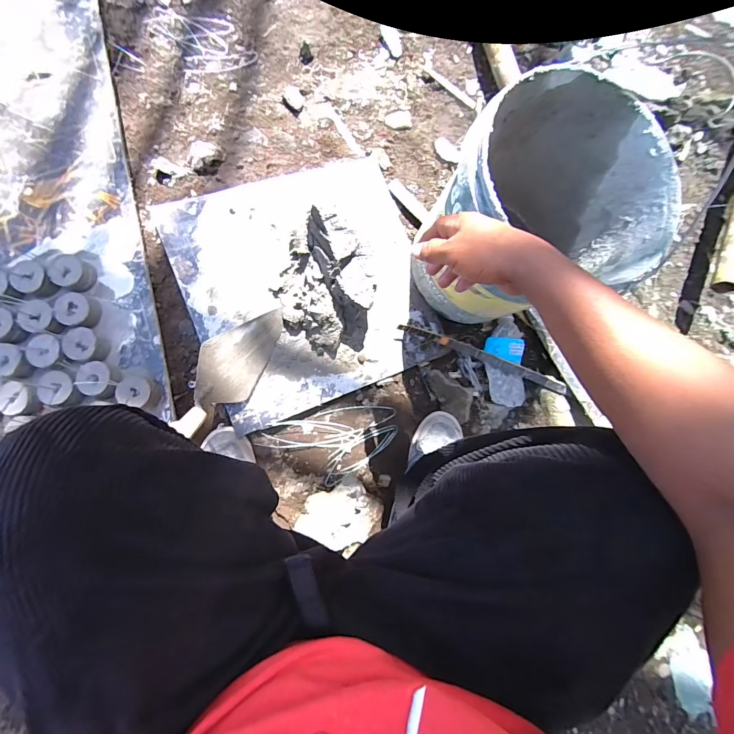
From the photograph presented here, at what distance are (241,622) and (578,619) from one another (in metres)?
0.256

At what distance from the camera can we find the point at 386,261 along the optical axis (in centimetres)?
72.2

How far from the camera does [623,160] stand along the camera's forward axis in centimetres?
54.3

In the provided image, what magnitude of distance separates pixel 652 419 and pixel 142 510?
33.7cm

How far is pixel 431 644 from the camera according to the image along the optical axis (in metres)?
0.294

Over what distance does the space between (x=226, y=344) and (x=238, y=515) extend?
0.331 metres

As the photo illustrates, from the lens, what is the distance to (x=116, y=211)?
629 millimetres

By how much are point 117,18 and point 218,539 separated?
1.004m

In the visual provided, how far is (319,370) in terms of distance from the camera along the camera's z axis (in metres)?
0.675

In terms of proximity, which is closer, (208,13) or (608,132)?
(608,132)

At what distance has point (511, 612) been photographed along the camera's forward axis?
0.268 m

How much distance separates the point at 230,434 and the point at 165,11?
851 mm

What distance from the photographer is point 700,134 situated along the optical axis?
82.5cm

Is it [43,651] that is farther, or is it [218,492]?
[218,492]

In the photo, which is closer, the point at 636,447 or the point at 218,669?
the point at 636,447

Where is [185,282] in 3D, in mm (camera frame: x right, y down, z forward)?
(-318, -149, 638)

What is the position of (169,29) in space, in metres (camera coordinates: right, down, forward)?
(-0.395, -0.675, 0.727)

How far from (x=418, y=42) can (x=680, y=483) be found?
3.225 ft

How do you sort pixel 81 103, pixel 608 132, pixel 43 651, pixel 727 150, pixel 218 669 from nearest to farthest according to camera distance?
pixel 43 651 < pixel 218 669 < pixel 608 132 < pixel 81 103 < pixel 727 150

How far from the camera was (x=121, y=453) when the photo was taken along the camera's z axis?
0.240 metres

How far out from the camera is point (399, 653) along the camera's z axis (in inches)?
11.85

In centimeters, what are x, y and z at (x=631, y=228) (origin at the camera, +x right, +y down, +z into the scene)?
(39.5, -20.6, 54.2)

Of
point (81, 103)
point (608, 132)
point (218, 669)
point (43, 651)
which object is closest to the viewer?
point (43, 651)
